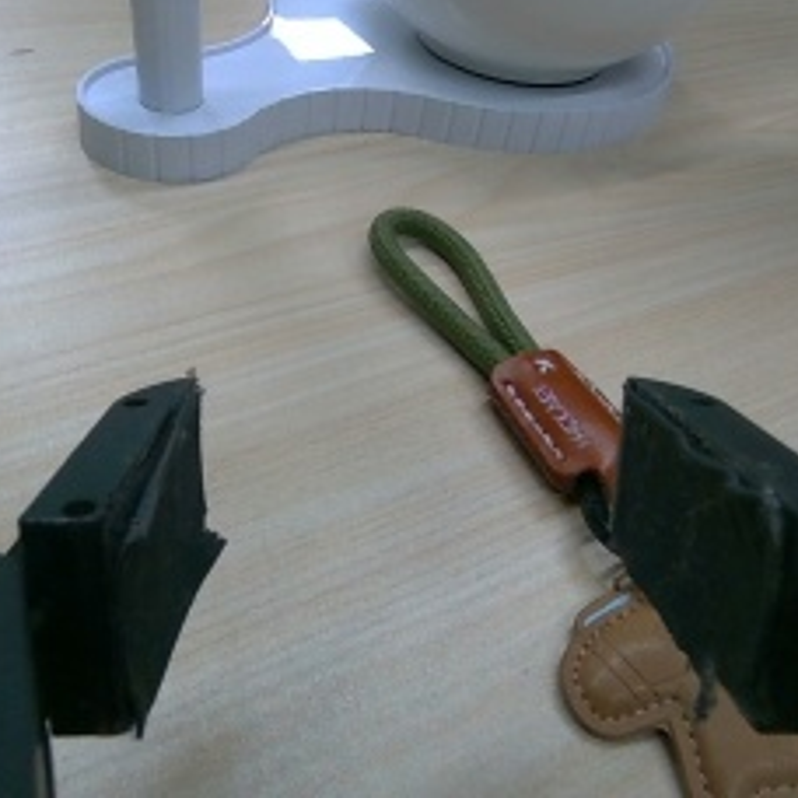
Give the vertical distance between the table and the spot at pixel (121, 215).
0.0 centimeters
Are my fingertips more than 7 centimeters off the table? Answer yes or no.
no
